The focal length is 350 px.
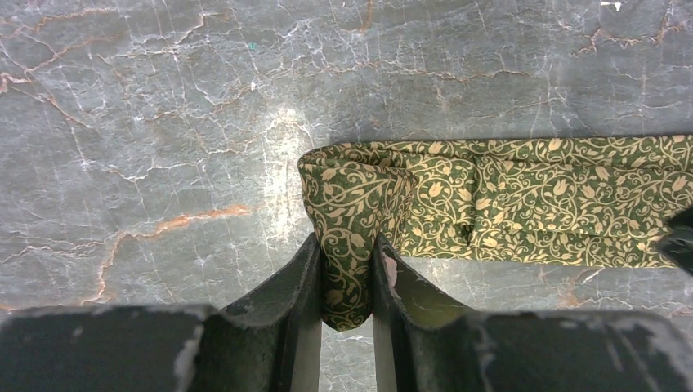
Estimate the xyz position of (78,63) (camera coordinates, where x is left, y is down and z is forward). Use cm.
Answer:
(13.5, -6.6, 17.3)

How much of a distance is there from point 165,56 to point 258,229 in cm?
9.8

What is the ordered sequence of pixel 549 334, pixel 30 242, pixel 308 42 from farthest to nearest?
pixel 30 242
pixel 308 42
pixel 549 334

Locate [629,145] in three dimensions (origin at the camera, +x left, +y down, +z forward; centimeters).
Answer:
(-13.6, -2.5, 17.2)

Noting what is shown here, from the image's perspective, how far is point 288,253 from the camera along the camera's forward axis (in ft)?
0.638

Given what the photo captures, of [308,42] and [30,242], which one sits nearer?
[308,42]

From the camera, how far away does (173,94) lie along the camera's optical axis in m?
0.176

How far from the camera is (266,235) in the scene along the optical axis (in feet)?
0.631

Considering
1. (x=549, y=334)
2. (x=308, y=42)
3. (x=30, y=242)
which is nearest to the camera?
(x=549, y=334)

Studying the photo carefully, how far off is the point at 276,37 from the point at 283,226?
95 mm

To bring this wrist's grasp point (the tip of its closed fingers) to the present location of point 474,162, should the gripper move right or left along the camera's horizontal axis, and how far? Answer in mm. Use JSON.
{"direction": "right", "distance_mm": 63}

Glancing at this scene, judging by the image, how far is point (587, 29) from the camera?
0.165m

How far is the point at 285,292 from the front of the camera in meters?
0.087

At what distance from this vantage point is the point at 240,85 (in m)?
0.174

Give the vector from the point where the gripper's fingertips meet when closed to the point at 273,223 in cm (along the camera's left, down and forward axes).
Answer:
(4.0, -0.4, 4.1)

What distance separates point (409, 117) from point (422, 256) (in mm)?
73

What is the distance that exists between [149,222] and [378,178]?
0.142 metres

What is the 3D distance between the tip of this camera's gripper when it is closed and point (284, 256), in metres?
0.060

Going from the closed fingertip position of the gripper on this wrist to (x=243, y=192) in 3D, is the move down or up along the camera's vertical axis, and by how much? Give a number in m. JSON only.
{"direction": "up", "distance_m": 0.021}

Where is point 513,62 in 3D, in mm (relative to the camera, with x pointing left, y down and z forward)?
(-78, -65, 169)

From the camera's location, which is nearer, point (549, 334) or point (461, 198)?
point (549, 334)

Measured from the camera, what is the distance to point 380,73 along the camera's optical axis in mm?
171

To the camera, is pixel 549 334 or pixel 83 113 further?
pixel 83 113

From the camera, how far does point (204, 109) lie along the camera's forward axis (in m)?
0.177

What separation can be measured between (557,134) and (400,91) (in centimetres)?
8.3

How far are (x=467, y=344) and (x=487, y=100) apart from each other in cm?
15.8

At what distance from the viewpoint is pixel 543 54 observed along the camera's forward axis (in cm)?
16.8
